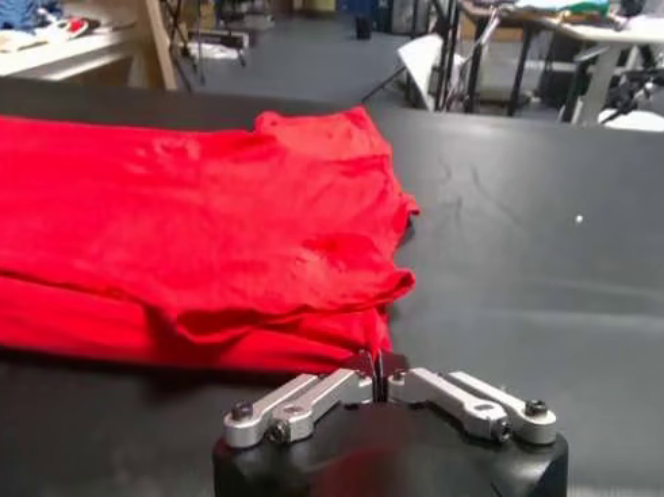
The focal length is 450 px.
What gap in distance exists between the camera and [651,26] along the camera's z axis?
4.238ft

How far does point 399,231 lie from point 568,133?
13.92 inches

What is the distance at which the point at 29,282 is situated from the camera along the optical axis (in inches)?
10.51

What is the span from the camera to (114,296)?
26.4 centimetres

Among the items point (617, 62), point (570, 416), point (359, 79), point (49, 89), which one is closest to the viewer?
point (570, 416)

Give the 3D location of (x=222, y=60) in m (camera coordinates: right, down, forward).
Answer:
(-1.038, -1.791, 4.304)

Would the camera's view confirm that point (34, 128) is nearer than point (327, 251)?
No

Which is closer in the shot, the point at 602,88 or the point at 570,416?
the point at 570,416

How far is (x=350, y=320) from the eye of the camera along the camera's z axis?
0.265 meters

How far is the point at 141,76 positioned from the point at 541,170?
46.44 inches

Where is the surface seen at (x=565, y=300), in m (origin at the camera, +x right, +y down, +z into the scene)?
(0.164, 0.036, 0.302)

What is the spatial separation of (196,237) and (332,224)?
10.1 centimetres

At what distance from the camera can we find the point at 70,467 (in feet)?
0.696

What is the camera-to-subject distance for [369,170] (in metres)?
0.416

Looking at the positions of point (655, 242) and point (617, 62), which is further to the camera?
point (617, 62)

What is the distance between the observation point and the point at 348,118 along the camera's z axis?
52.6cm

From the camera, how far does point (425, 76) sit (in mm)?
3128

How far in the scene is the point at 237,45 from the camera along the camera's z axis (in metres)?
4.513

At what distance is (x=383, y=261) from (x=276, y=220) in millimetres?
100

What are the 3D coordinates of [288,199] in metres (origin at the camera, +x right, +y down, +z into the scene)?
(-0.036, -0.041, 0.380)

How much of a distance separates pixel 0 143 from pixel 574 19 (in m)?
1.656

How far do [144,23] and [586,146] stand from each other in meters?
1.135

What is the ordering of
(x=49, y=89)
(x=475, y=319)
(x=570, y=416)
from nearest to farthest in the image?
(x=570, y=416) < (x=475, y=319) < (x=49, y=89)
